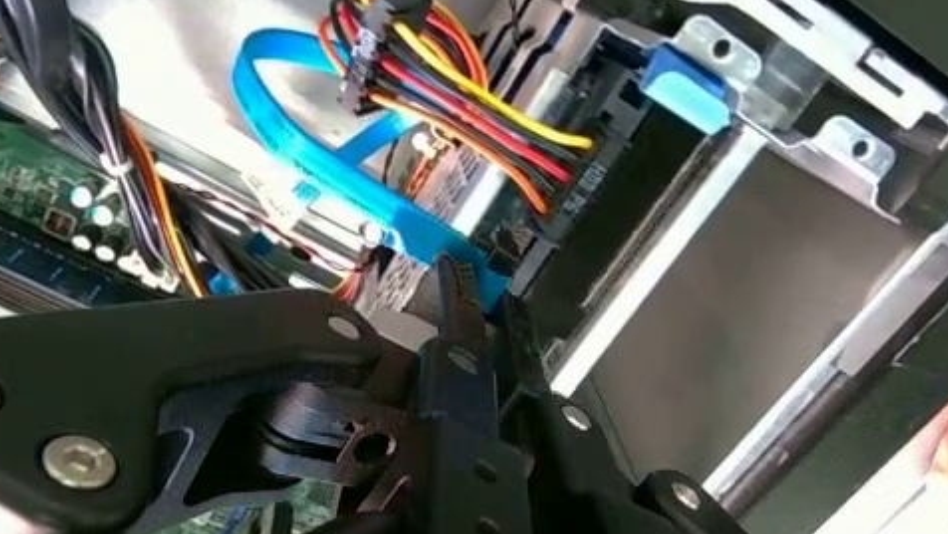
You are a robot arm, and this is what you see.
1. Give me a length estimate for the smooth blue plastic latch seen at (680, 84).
0.019 metres
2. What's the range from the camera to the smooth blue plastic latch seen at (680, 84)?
0.142 metres
